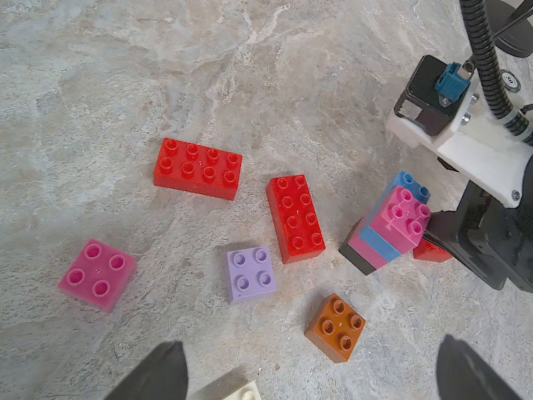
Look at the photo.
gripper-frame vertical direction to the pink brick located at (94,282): Down.
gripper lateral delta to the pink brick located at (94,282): Left 5.2 inches.
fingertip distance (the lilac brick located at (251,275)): 6.4 inches.
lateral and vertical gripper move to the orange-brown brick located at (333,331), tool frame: Right 0.5 inches, down 5.1 inches.
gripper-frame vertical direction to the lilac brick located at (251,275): Down.
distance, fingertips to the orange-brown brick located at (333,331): 6.6 inches.
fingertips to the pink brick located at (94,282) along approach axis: 3.8 inches.
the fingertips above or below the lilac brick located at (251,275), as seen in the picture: Below.
